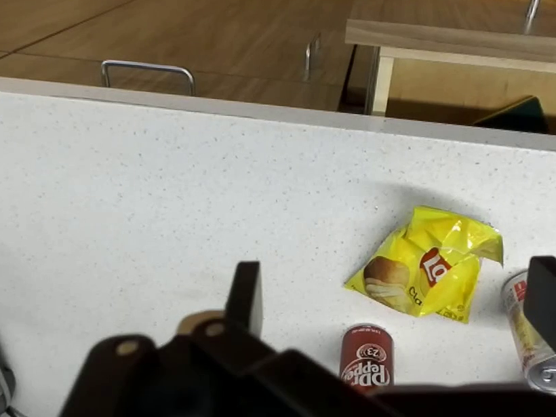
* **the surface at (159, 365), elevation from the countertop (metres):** 0.328
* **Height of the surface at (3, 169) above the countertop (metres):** 0.000
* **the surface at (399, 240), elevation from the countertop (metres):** 0.037
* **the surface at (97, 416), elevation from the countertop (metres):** 0.349
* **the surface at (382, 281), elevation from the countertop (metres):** 0.036
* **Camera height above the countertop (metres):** 0.396
